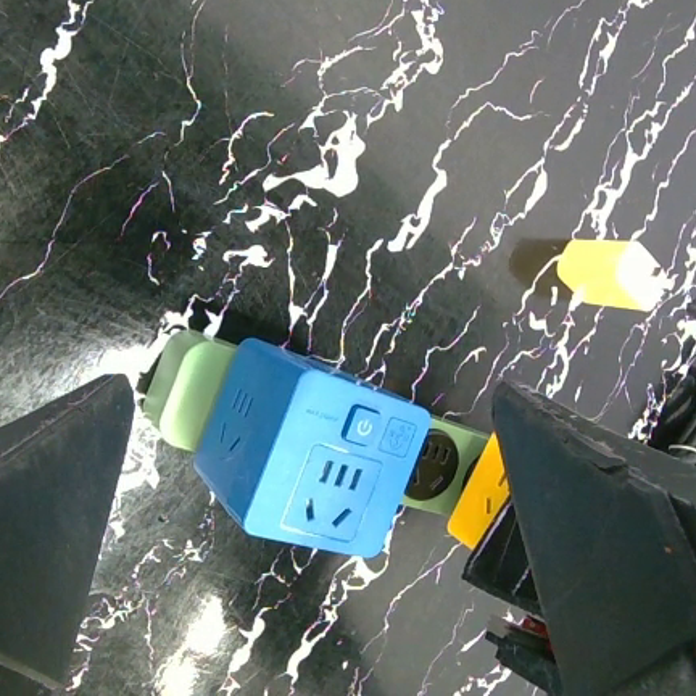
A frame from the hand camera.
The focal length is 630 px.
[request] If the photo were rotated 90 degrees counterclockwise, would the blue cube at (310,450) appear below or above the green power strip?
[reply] above
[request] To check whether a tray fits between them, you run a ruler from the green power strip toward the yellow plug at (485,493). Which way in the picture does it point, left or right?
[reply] right
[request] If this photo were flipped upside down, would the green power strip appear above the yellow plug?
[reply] no
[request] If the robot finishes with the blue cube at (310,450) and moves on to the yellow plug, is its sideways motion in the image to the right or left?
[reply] right
